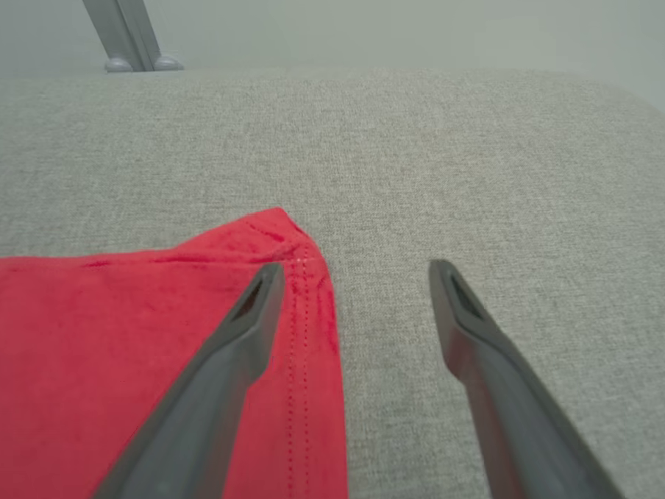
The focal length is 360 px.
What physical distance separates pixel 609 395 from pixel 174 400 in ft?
0.479

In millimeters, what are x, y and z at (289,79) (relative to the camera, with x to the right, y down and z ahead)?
(-29, -117, 248)

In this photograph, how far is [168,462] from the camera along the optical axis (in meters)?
0.056

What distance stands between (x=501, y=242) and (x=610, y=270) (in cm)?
5.1

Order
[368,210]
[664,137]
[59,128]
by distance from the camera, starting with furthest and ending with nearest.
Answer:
[664,137], [59,128], [368,210]

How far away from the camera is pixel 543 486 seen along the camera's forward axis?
54 mm

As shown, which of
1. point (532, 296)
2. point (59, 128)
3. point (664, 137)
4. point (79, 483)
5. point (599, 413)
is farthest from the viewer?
point (664, 137)

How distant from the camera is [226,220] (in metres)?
0.163

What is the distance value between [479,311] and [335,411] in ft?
0.199

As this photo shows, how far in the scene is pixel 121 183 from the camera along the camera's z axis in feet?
0.574

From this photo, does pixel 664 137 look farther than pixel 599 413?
Yes

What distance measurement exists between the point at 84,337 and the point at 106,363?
0.013 metres

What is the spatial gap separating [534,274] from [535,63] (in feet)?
1.754

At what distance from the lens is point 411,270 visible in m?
0.153

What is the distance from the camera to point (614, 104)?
0.261 m

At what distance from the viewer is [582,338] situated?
0.459ft

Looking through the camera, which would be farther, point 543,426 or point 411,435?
point 411,435

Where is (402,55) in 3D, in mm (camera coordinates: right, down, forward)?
(104, -285, 522)

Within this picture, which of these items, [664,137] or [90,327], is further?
[664,137]

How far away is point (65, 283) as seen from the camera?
0.135 metres

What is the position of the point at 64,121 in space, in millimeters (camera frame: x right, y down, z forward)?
(-155, -74, 208)

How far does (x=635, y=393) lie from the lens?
0.129 meters
